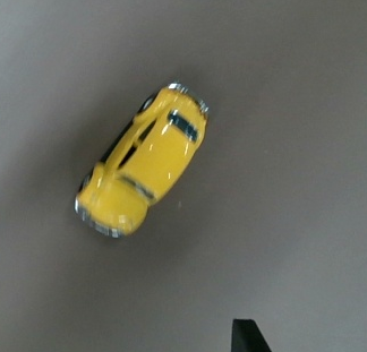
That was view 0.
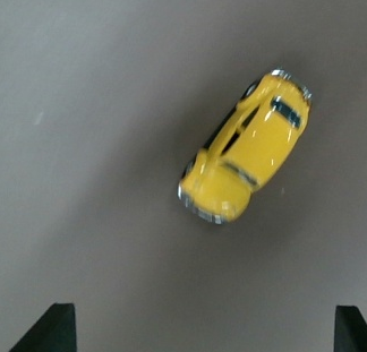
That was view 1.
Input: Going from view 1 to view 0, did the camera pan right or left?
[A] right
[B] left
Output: A
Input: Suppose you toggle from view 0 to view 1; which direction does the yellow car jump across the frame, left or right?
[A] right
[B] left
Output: A
